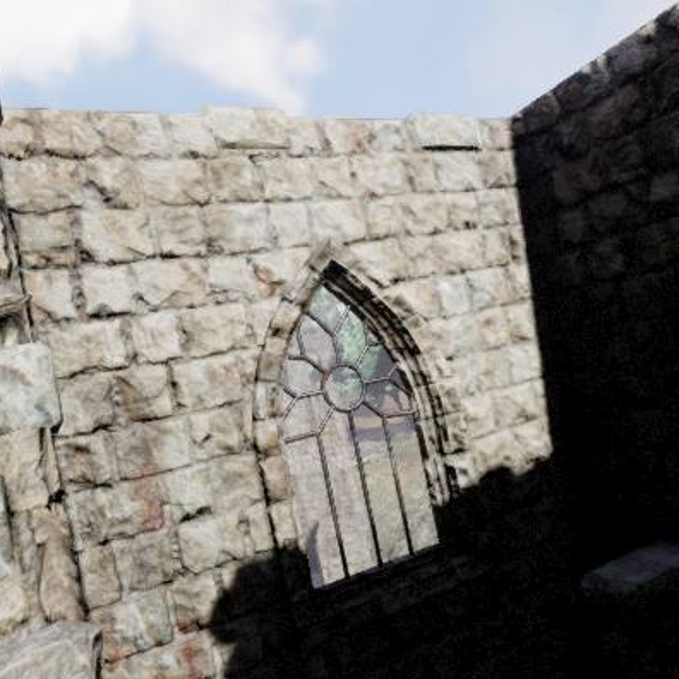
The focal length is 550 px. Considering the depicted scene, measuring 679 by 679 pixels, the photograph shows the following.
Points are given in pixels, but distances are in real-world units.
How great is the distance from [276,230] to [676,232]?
3451 mm

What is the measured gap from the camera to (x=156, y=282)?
169 inches

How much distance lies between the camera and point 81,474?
3.78 meters

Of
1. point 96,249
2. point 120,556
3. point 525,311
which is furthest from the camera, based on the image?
point 525,311

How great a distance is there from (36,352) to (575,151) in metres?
5.44

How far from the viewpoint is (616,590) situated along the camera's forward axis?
14.7 feet

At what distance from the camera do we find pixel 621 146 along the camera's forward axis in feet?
17.8

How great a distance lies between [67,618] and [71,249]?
3.08 metres

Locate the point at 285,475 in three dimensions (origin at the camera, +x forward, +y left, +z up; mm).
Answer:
(4624, 474, -1184)

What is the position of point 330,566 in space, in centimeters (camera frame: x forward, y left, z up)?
(2462, 48, -1055)

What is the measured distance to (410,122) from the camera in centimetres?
580

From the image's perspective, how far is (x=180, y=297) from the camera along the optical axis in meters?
4.36

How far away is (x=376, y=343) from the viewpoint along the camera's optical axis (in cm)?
541

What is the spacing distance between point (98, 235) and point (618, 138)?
469 cm

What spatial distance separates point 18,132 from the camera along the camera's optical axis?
13.1ft

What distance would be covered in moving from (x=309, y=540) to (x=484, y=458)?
2474 cm

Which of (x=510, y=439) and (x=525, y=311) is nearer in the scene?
(x=510, y=439)

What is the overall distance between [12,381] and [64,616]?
945 millimetres

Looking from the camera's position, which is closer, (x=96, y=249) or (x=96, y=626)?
(x=96, y=626)

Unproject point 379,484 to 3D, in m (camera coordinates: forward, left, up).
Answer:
(33.40, -2.39, -8.99)

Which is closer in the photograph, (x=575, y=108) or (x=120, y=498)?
(x=120, y=498)

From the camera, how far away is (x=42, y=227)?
13.0 feet

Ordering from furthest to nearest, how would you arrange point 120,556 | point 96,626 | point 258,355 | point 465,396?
point 465,396, point 258,355, point 120,556, point 96,626
